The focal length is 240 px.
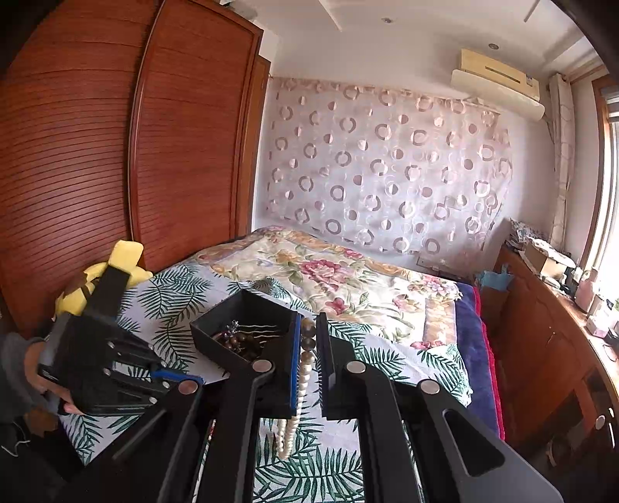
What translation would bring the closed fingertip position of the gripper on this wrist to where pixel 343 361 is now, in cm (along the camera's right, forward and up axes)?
(1.3, -4.2, -0.3)

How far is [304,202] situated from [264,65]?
1.553 m

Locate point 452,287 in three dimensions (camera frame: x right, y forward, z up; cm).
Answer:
(87.1, 125.3, -15.9)

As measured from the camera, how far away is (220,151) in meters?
1.191

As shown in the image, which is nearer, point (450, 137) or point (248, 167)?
point (450, 137)

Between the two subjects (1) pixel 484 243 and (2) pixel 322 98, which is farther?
(2) pixel 322 98

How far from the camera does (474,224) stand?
168.7 cm

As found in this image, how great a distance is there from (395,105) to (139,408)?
2294 mm

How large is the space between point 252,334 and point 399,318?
0.775 m

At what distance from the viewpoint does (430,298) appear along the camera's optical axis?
1146 millimetres

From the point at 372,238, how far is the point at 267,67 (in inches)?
81.69

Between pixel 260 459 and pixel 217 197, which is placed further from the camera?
pixel 217 197

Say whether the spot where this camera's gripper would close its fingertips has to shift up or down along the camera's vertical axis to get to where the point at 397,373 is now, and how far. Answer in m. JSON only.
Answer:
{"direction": "down", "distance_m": 0.149}

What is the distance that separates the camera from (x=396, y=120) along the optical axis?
1694 millimetres

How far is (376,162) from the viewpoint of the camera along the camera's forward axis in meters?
1.908

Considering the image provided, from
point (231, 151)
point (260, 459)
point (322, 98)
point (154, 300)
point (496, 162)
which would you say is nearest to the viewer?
point (260, 459)

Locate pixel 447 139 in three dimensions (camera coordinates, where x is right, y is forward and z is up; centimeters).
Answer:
(117.3, 156.8, 102.5)

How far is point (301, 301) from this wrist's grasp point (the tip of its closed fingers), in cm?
85.3

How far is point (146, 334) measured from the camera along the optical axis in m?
0.339

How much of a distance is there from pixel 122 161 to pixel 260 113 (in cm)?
175.0

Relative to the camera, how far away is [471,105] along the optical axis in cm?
134.5

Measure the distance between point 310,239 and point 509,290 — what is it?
1580 mm

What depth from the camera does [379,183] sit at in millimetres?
1967

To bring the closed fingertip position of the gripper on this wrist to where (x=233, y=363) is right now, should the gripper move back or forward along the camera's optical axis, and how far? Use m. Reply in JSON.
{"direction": "forward", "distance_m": 0.161}

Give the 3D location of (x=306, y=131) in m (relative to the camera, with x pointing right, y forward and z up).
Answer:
(-0.017, 2.040, 1.234)

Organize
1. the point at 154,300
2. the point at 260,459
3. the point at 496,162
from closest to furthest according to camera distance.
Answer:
the point at 260,459, the point at 154,300, the point at 496,162

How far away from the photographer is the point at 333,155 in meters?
2.034
